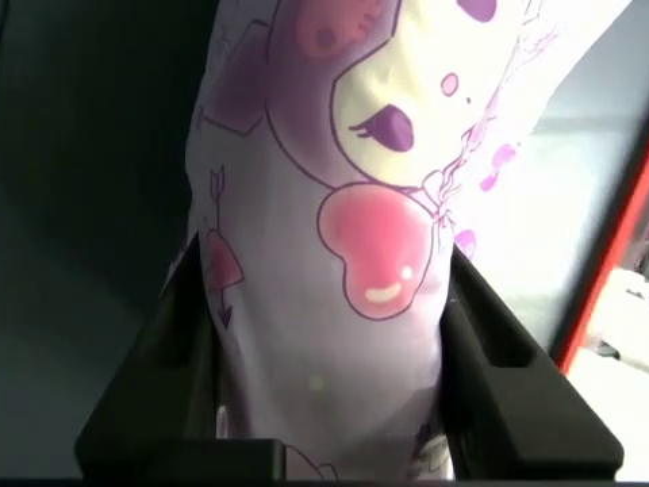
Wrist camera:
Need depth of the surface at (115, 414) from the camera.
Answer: Roughly 2.8 in.
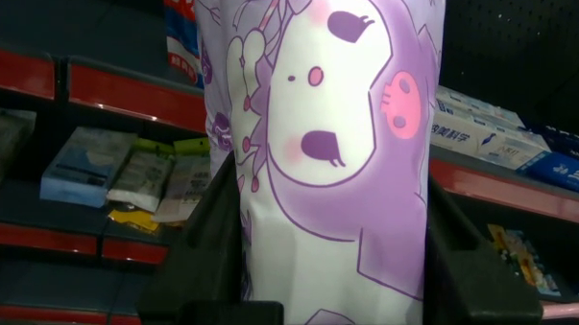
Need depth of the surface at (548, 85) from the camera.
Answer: Roughly 31.6 in.
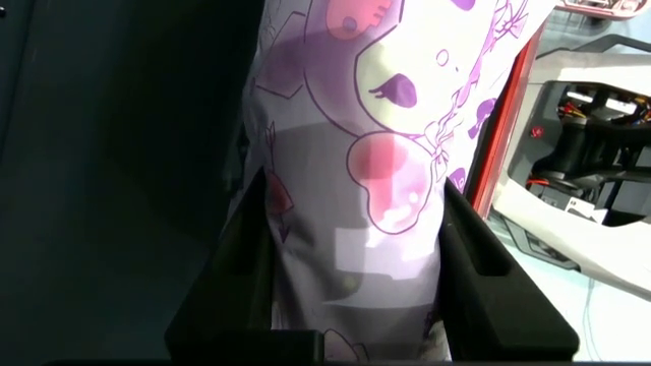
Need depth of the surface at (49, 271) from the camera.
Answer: Roughly 8.9 in.
